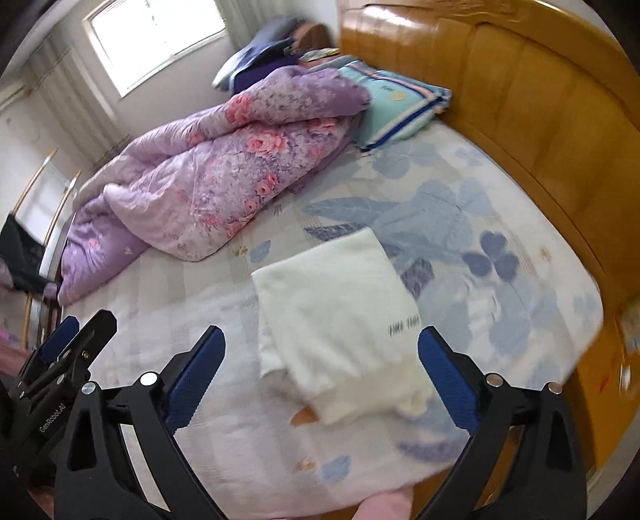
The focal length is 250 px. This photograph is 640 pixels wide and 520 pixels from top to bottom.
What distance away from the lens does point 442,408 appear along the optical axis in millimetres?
371

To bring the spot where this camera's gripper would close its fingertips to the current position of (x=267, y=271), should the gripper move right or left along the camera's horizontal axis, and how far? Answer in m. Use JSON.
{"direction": "left", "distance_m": 0.102}

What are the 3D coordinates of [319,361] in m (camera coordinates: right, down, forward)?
(-0.002, 0.177, 0.408)

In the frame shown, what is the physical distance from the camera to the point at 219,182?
0.616 metres

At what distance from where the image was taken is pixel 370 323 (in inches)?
16.04

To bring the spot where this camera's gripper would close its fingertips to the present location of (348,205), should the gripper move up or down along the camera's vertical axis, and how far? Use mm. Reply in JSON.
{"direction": "up", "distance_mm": 183}

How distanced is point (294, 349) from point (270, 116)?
61.5 cm

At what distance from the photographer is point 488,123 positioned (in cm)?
54.9

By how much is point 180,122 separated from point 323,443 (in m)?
1.144

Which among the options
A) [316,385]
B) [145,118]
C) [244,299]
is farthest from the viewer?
[145,118]

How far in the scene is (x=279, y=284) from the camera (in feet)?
1.501

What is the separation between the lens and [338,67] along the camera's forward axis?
983 mm

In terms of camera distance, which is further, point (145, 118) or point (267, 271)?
point (145, 118)

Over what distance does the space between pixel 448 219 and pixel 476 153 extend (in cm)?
32.7

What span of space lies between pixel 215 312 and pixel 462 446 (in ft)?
2.051

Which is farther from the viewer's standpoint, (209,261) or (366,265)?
(209,261)

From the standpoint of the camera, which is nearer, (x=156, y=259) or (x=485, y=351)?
(x=485, y=351)

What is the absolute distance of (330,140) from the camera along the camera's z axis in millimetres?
690

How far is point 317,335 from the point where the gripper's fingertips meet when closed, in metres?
0.311

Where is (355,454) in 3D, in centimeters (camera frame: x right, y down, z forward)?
(6.8, 37.3, 36.1)

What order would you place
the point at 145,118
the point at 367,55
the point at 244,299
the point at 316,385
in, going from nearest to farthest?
the point at 316,385 < the point at 244,299 < the point at 367,55 < the point at 145,118

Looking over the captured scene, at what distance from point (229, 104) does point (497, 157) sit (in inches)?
33.71

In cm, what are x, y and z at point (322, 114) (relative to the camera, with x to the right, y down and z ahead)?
(0.8, -43.7, 64.6)

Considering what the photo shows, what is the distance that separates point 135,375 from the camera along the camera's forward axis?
0.482 metres

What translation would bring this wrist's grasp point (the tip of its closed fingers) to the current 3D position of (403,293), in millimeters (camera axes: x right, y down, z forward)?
(144, 21, 282)

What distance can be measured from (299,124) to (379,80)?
0.453 m

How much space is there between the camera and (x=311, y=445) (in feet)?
1.255
